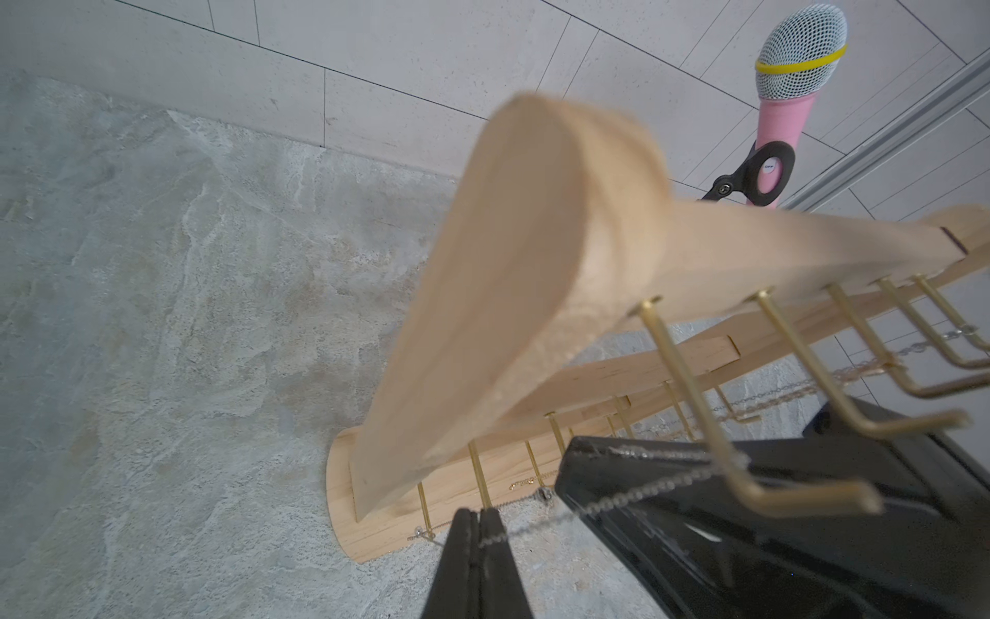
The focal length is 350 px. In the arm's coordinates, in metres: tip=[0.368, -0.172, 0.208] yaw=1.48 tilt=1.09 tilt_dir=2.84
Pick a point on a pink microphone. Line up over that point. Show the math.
Pink microphone: pixel (802, 50)
Spot straight below the gripper: (380, 548)
Error right in the image ~ 0.209 m
Error up in the image ~ 0.274 m
Image right, in the arm's axes = (cos(yaw), sin(yaw)) = (cos(1.48), sin(1.48)) = (0.091, 0.996)
Image up, in the arm's axes = (-sin(yaw), cos(yaw)) = (-0.996, 0.091)
Move = error right * image right + error up * image up = 0.209 * (0.091, 0.996) + 0.274 * (-0.996, 0.091) = (-0.254, 0.233) m
Goal = tip + move = (0.368, -0.172) + (-0.254, 0.233) = (0.114, 0.061) m
Length of the move = sqrt((-0.254)**2 + 0.233**2) = 0.345 m
Lined up before the move (within 0.02 m)? 0.345 >= 0.02, so no
